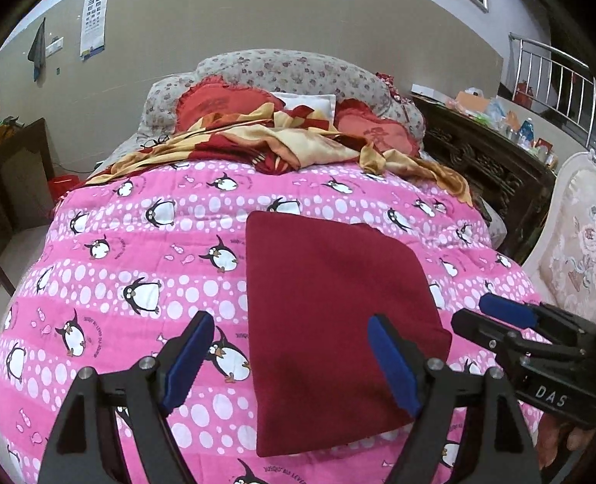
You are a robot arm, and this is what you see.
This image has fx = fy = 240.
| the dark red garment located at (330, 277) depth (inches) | 8.9 |
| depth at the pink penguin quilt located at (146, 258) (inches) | 10.5 |
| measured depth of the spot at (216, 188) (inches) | 13.8 |
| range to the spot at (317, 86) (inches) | 32.8 |
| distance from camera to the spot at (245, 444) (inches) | 5.6 |
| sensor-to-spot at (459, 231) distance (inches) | 15.7 |
